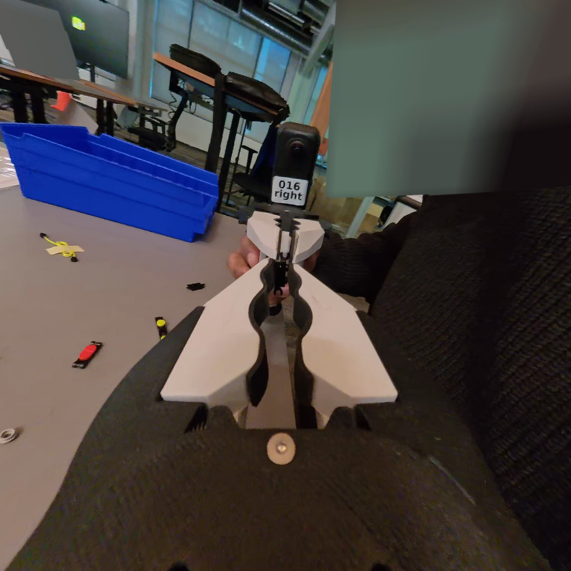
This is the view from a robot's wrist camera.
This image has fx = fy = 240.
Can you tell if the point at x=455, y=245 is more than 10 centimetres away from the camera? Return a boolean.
True
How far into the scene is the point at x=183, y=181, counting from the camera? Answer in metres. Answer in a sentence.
Measured from the camera, the point at x=183, y=181 is 0.573 metres away.
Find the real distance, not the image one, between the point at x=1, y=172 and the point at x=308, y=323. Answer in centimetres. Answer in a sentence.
The segment joining the point at x=1, y=172 and the point at x=308, y=323 has a length of 65.4 centimetres.
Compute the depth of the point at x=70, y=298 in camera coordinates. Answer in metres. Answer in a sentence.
Looking through the camera, the point at x=70, y=298 is about 0.259 metres away.
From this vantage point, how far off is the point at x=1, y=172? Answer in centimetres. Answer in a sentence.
From the viewpoint of this photo, the point at x=1, y=172 is 43.0 centimetres away.
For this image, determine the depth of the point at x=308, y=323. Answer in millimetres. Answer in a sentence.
The distance from the camera to the point at x=308, y=323 is 99 millimetres.
